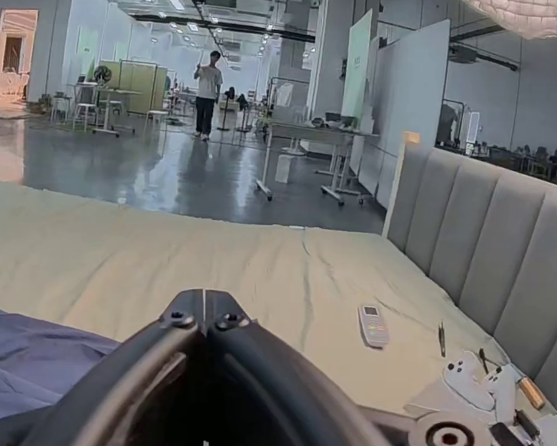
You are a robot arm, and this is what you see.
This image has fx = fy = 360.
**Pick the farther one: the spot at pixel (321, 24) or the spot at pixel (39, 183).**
spot at pixel (321, 24)

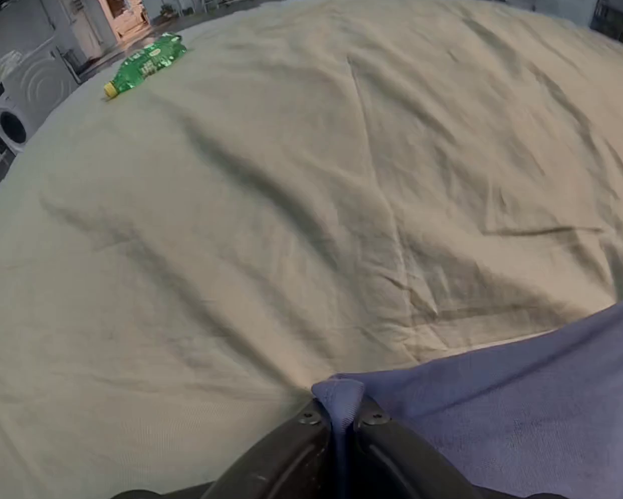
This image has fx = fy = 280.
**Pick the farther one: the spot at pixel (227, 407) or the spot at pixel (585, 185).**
spot at pixel (585, 185)

